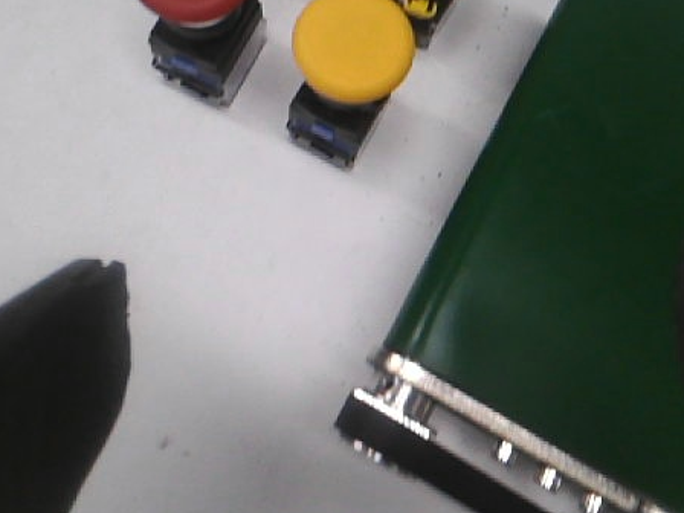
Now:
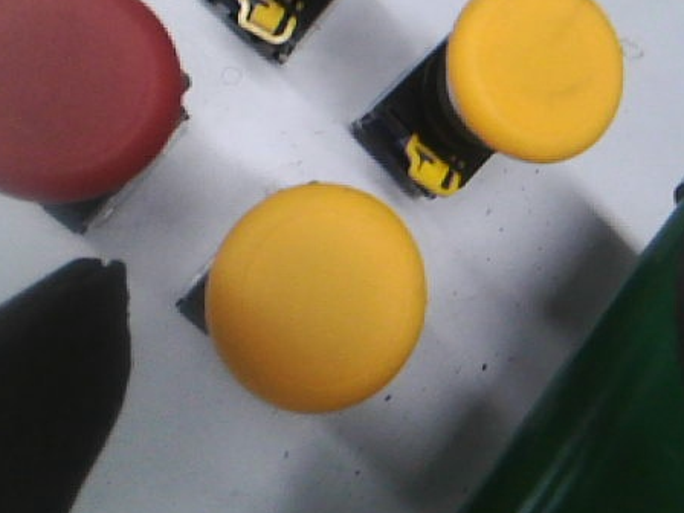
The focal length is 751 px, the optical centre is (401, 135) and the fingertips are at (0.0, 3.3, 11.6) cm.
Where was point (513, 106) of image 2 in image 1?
out of view
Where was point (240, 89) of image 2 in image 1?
[294, 8]
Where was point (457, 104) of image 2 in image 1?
out of view
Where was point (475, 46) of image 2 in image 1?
out of view
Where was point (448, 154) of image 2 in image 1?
out of view
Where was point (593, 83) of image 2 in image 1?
out of view
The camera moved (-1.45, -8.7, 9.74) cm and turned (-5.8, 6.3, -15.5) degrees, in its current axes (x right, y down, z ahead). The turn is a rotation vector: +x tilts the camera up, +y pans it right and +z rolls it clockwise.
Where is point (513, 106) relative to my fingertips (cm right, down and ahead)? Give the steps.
Same point in image 1: out of view, so can't triangulate
Estimated depth ≈ 14.7 cm
Right of the camera = (x − centre x) × depth / focal length = (513 − 401) × 14.7 / 751 = 2.2 cm
Down from the camera = (y − centre y) × depth / focal length = (106 − 135) × 14.7 / 751 = -0.6 cm
Offset = (right, down, depth) − fingertips = (2.2, -0.6, 14.7) − (0.0, 3.3, 11.6) = (2.2, -3.9, 3.1) cm
Between the fingers? no
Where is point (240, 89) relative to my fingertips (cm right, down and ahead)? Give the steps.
Same point in image 1: (294, 8)
Lens distortion: small
Without the rotation = (294, 8) rotated by (5.8, -6.3, 15.5) degrees = (256, -111)
Shift in y = -111 − 89 = -200 px
Pixels from centre = -111 − 135 = -246 px
Depth = (focal length × move down − pixels from centre × move ahead) / shift = (751 × (-8.7) − (-246) × 9.74) / (-200) = (-6533.7 − (-2396.04)) / (-200) = -4137.66 / (-200) = 20.7 cm
Right of the camera = (x − centre x) × depth / focal length = (240 − 401) × 20.7 / 751 = -4.4 cm
Down from the camera = (y − centre y) × depth / focal length = (89 − 135) × 20.7 / 751 = -1.3 cm
Offset = (right, down, depth) − fingertips = (-4.4, -1.3, 20.7) − (0.0, 3.3, 11.6) = (-4.4, -4.6, 9.1) cm
Between the fingers? no
